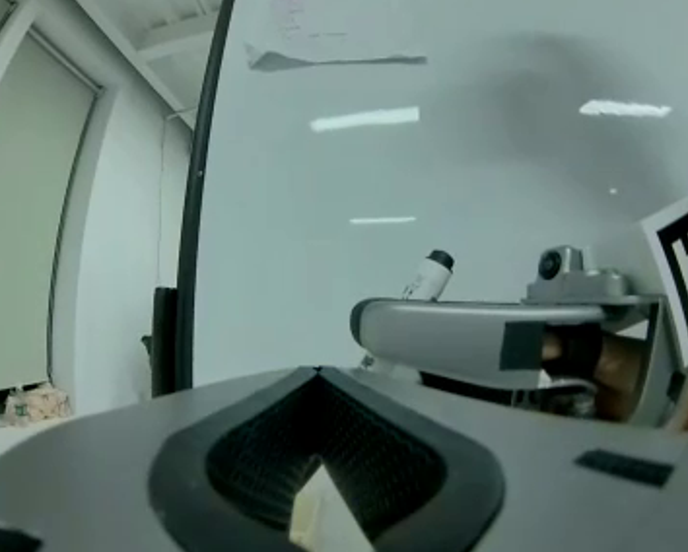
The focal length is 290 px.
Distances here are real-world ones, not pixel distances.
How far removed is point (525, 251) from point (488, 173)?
5.9 cm

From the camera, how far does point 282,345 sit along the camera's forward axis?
0.666 feet

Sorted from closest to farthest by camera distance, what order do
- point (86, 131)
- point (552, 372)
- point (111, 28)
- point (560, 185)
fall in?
point (552, 372)
point (560, 185)
point (111, 28)
point (86, 131)

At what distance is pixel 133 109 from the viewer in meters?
1.424

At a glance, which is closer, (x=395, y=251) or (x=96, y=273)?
(x=395, y=251)

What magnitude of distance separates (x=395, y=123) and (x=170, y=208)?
7.023 feet

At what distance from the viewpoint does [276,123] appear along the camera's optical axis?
204mm

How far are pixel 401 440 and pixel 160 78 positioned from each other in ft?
7.547

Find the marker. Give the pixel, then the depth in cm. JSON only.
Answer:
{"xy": [430, 276], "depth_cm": 14.0}

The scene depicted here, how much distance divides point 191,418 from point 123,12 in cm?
210.7

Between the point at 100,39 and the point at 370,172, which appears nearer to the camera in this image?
the point at 370,172

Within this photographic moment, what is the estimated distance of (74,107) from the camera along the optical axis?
1141 millimetres

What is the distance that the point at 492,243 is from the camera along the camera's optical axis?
0.186 meters

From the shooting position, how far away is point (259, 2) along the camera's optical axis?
8.19 inches

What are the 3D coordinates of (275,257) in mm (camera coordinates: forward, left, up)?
(204, 49, 13)

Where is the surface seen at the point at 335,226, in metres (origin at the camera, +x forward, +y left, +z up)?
(0.199, 0.006, 0.034)

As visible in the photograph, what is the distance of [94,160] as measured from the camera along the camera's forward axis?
1.245m

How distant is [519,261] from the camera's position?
184 mm
